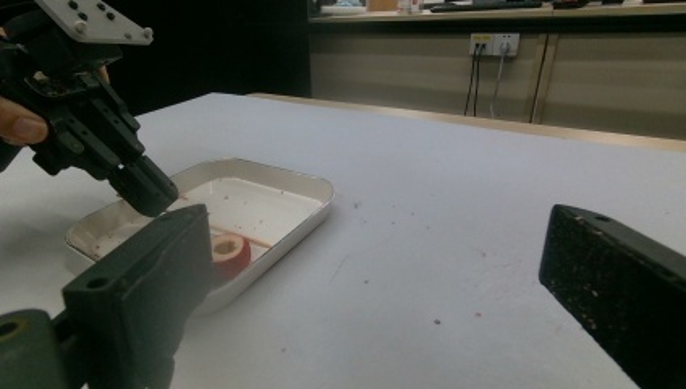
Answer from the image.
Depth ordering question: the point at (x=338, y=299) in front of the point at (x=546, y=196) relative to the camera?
yes
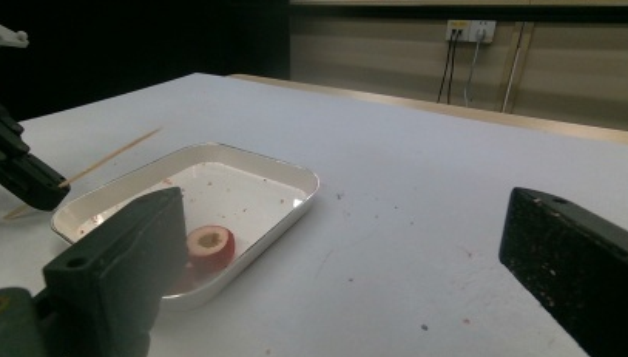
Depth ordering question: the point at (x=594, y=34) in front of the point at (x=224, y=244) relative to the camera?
no
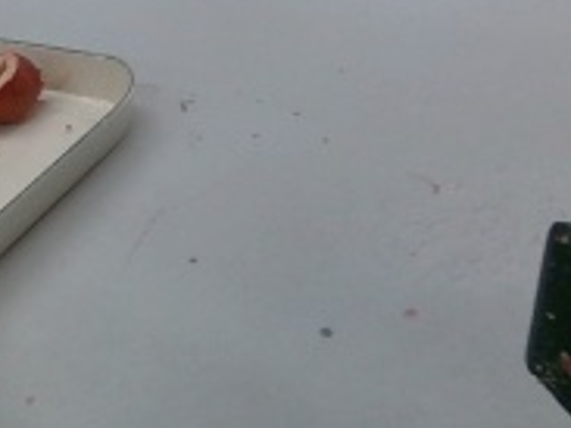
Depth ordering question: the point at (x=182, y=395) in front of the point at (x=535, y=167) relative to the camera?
yes
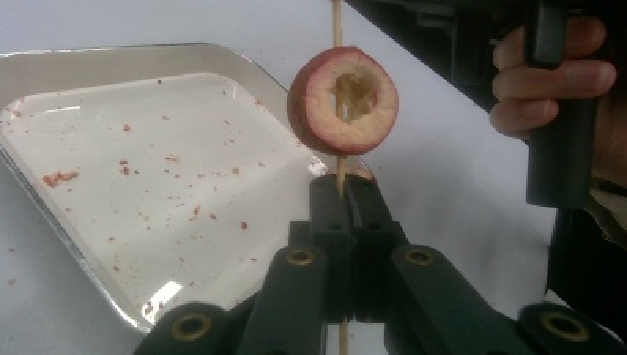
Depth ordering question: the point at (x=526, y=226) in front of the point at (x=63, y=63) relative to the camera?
no
